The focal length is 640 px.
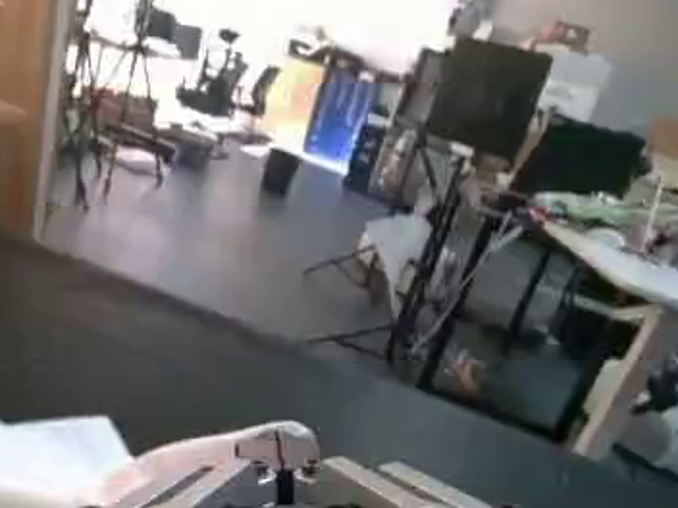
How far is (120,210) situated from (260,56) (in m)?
3.73

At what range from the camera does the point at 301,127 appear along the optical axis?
6.89 metres

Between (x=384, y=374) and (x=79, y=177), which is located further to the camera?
(x=79, y=177)

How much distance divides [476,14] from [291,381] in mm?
3447

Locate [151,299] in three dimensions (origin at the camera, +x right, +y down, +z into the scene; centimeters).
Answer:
(-16.3, 3.9, 53.5)

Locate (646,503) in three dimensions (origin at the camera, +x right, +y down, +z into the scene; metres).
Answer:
(0.224, 0.184, 0.490)

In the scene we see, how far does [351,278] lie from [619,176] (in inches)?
61.01

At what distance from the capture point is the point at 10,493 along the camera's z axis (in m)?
0.24

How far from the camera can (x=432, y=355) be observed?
2.24m

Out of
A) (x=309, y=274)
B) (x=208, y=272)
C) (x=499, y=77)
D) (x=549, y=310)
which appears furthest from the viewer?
(x=549, y=310)

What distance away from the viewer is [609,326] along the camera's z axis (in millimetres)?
2177

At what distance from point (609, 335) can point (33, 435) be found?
2.15 meters

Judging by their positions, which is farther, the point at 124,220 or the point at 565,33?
the point at 565,33

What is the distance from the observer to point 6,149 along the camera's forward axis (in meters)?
1.16

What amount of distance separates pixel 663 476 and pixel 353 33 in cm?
527.8

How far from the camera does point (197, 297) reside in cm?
263.6

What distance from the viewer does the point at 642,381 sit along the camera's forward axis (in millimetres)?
1548

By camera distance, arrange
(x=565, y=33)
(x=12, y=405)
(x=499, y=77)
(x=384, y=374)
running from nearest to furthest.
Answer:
(x=12, y=405)
(x=499, y=77)
(x=384, y=374)
(x=565, y=33)

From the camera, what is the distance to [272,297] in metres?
2.94

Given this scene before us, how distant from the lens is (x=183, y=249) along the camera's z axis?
3.16 m

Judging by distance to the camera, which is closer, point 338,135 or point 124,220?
point 124,220

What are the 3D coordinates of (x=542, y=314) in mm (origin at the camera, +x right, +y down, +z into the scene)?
(1214, 377, 4057)

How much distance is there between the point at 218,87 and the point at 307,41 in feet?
3.46
